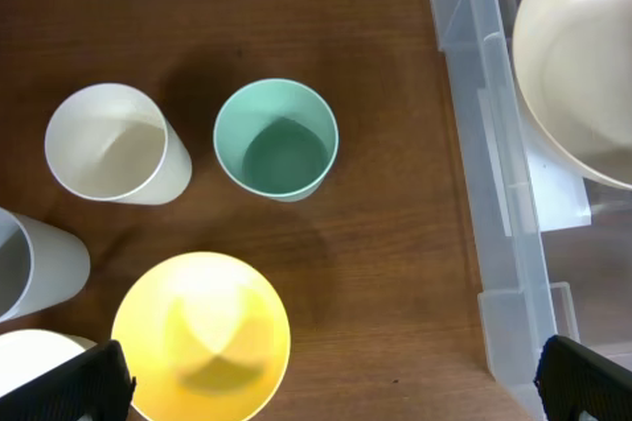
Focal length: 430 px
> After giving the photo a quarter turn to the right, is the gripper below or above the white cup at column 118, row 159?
below
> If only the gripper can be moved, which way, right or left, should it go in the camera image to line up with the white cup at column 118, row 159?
left
